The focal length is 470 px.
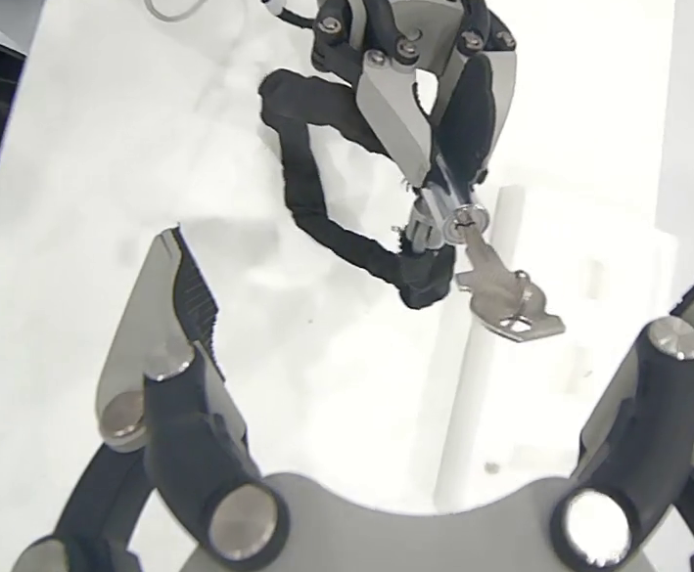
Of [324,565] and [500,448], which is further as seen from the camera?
[500,448]

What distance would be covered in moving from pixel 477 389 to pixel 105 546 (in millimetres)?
374

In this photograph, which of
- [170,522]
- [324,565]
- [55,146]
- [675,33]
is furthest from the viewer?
[675,33]

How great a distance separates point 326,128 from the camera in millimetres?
393

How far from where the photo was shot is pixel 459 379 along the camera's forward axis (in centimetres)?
44.4

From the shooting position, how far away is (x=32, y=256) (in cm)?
36.0

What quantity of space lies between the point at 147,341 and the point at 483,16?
6.60 inches

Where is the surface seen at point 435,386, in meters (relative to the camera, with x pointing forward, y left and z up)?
(0.441, -0.079, -0.092)

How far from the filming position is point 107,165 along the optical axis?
36.2 cm

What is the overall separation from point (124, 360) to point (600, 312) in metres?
0.450

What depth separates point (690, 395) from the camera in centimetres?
6.7

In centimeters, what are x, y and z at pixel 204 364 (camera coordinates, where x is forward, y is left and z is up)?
(9.3, 2.5, -1.4)

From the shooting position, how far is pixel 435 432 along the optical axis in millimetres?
445

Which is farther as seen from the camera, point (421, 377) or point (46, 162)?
point (421, 377)

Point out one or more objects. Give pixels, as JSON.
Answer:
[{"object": "key", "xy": [511, 299]}]

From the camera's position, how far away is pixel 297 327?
0.407 m

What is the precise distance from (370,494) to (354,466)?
29mm

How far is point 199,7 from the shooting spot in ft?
1.179
